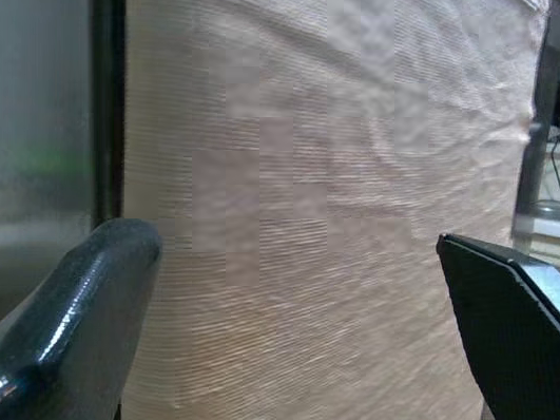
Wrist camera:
Given the spot at x=175, y=244 and the spot at x=381, y=31, return the one closer to the camera.
Options: the spot at x=175, y=244 | the spot at x=381, y=31
-> the spot at x=175, y=244
Nearer to camera: the spot at x=304, y=178, or the spot at x=481, y=261?
Options: the spot at x=481, y=261 | the spot at x=304, y=178
-> the spot at x=481, y=261
Can you tell if the spot at x=284, y=211 is more than 6.7 centimeters away from the camera?
Options: Yes | No
-> Yes
